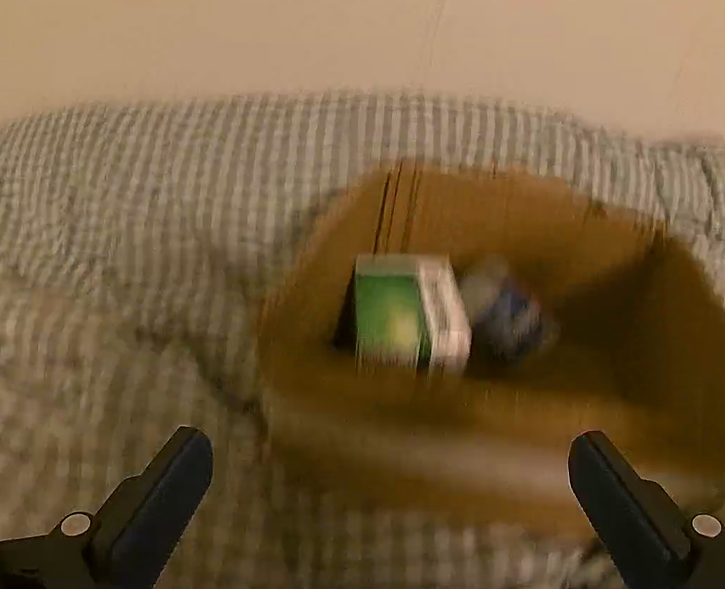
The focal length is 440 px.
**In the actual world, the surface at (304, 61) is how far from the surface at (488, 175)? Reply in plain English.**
The direct distance between the surface at (304, 61) and the surface at (488, 175) works out to 30.8 centimeters.

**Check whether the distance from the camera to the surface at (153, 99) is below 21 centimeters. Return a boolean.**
false

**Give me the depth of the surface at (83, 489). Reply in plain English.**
The camera is separated from the surface at (83, 489) by 19.7 centimeters.

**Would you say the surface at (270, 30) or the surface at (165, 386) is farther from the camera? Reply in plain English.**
Of the surface at (270, 30) and the surface at (165, 386), the one sitting further away is the surface at (270, 30).

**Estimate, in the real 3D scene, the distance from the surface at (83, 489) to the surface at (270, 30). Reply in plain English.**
The Euclidean distance from the surface at (83, 489) to the surface at (270, 30) measures 51.3 centimeters.

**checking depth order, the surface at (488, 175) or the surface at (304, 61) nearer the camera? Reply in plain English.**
In the depth comparison of the surface at (488, 175) and the surface at (304, 61), the closer one is the surface at (488, 175).

